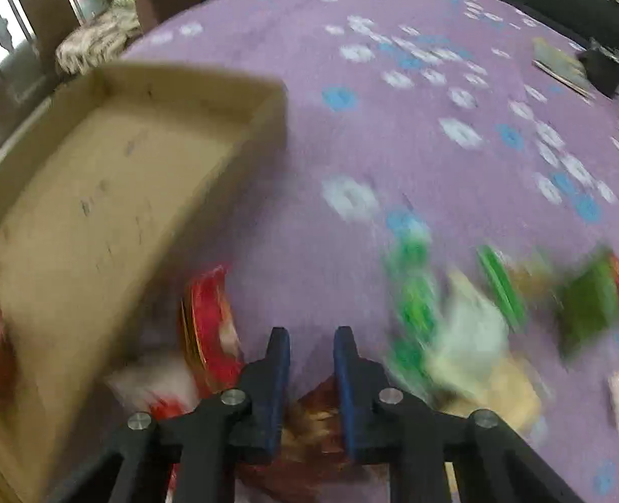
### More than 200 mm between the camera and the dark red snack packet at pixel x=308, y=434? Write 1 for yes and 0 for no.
0

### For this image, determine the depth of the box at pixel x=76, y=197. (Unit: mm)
About 164 mm.

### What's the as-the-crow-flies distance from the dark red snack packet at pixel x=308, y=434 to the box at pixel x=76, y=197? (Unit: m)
About 0.199 m.

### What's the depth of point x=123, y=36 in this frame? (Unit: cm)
About 113.2 cm.

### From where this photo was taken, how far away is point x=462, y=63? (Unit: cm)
About 22.0 cm.

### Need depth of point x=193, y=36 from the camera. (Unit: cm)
About 25.5 cm.

